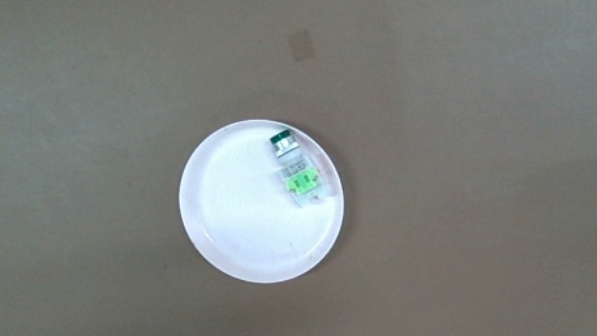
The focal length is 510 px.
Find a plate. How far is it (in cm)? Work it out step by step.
Location: (244, 222)
Edge pixels: (179, 201), (343, 201)
Size in the image = 343 - 179 = 164 px
Real size ≈ 18.5 cm
Depth = focal length * real size / size in the image = 510 * 18.5 / 164 = 57.5 cm
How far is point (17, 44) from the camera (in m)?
0.554
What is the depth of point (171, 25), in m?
0.544
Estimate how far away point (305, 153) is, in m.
0.560
